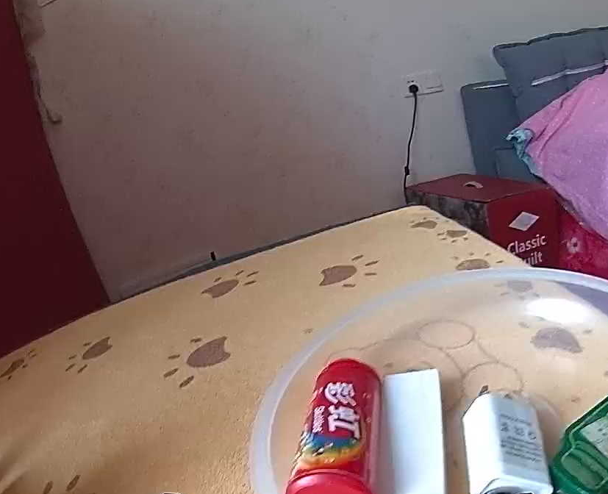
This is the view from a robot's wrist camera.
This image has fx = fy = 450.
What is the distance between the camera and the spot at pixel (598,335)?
Depth: 22.9 centimeters.

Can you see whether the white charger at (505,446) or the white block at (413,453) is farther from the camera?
That's the white block.

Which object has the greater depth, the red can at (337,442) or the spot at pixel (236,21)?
The spot at pixel (236,21) sits farther back.

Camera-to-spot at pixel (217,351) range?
34.0 centimeters from the camera.

